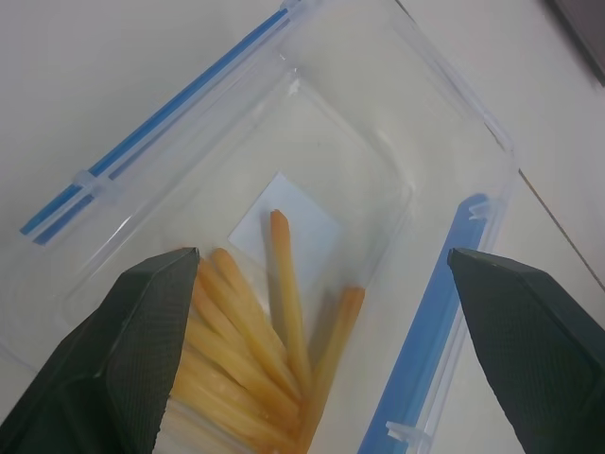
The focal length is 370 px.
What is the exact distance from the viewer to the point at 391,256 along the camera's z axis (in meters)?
0.212

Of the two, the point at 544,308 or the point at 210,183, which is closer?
the point at 544,308

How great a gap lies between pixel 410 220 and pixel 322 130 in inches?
2.97

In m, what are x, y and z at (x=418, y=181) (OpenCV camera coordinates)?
(0.072, -0.030, 0.233)

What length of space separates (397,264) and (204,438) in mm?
131

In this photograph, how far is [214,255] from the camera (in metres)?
0.161

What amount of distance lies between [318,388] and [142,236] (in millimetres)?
100

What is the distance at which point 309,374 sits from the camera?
6.57 inches

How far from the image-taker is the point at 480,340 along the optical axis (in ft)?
0.279

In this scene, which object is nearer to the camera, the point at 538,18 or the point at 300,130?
the point at 300,130

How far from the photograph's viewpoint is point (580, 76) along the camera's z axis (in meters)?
0.345

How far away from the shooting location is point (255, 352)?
157mm

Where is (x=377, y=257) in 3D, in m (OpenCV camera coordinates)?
(0.042, 0.016, 0.208)

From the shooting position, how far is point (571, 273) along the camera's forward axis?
0.278 m

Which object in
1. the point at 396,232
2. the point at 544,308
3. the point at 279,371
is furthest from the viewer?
the point at 396,232

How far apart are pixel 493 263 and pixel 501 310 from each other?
0.034ft

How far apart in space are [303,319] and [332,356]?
0.021 m

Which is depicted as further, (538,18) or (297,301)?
(538,18)

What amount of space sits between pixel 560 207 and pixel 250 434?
0.919 feet

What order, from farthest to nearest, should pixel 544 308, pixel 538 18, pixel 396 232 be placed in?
pixel 538 18, pixel 396 232, pixel 544 308

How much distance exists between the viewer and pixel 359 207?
210 millimetres

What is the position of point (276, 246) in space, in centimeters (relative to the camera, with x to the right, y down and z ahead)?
(-1.2, 0.9, 17.7)

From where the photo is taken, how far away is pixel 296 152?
19.8 cm
